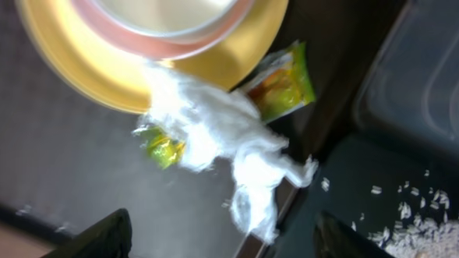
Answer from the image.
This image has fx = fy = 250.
Q1. For someone behind the camera facing the same way, is the plate located at 97,67 on their left-hand side?
A1. Yes.

Q2. Suppose the image were accidentally flipped left-to-right. On which side of centre would the plate located at 97,67 then be, left or right?
A2. Right.

Q3. Could the gripper sweep through the whole right half of the photo and hit the part of the pink bowl located at 142,45?
A3. No.

